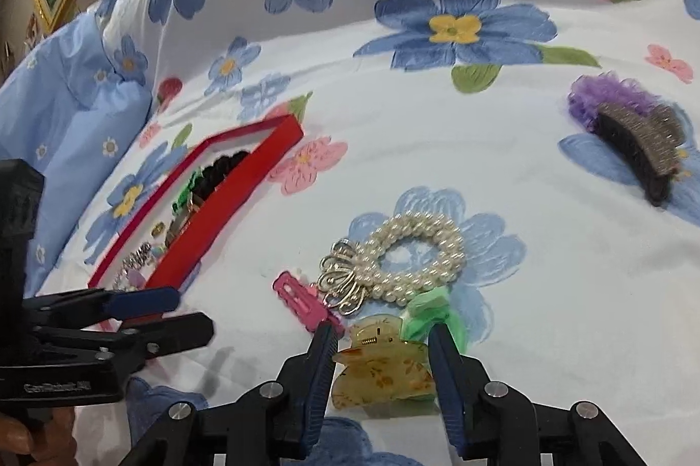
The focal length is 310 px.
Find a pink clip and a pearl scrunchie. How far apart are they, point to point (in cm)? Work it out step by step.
Pink clip: at (292, 292), depth ≈ 17.8 cm
Pearl scrunchie: at (352, 276), depth ≈ 17.5 cm
Difference in the image plane ≈ 3.7 cm
Depth difference = 17.8 - 17.5 = 0.3 cm
Straight-line distance = sqrt(difference in the image plane^2 + depth difference^2) = sqrt(3.7^2 + 0.3^2) = 3.7 cm
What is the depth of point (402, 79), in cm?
31.1
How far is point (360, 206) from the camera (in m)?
0.214
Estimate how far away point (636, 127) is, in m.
0.147
